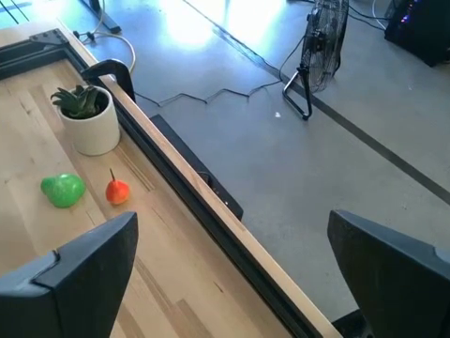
### How wide should I open the fingers to get around the green fruit at column 64, row 187?
5.1 cm

### Would a 3 cm slot accommodate the small potted plant widthwise?
no

### Along the viewing direction, how far away is the small potted plant?
41.8 cm

